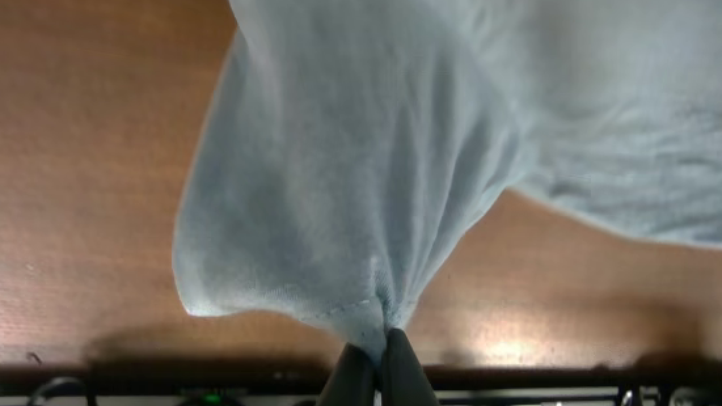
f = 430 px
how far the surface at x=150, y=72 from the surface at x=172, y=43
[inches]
About 0.9 inches.
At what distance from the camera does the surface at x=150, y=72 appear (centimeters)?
It's roughly 28.1 centimeters from the lens.
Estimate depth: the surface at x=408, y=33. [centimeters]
Around 28.3 centimeters.
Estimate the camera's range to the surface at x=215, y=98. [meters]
Around 0.289 meters.
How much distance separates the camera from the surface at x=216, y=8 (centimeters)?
Estimated at 28.3 centimeters.
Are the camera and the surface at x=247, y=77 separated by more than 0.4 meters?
No.
